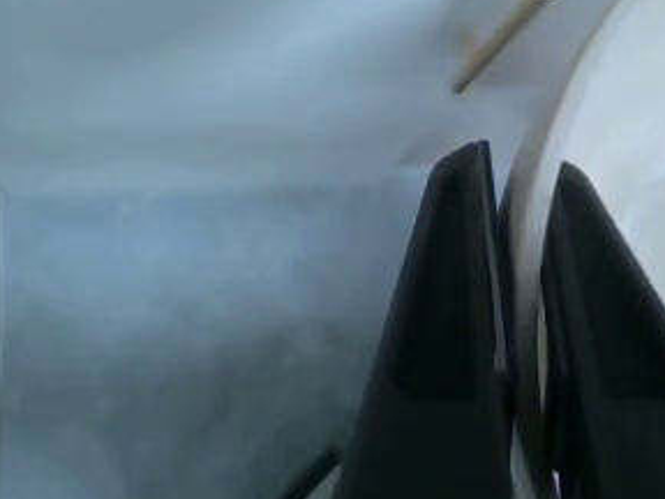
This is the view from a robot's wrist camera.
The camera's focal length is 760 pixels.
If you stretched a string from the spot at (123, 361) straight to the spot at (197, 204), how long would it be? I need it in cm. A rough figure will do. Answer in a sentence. The distance of the spot at (123, 361) from the spot at (197, 204) is about 20 centimeters.
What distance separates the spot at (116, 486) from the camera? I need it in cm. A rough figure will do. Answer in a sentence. The spot at (116, 486) has a depth from the camera of 93 centimeters.
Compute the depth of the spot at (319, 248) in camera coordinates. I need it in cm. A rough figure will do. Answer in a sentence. In this image, the depth of the spot at (319, 248) is roughly 98 centimeters.
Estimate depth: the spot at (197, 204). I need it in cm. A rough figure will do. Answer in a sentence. The picture puts the spot at (197, 204) at a depth of 96 centimeters.
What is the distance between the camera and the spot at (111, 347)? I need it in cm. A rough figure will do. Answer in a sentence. In this image, the depth of the spot at (111, 347) is roughly 93 centimeters.
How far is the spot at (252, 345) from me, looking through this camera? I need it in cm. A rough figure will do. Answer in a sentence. Along the camera's viewing axis, the spot at (252, 345) is 96 centimeters out.
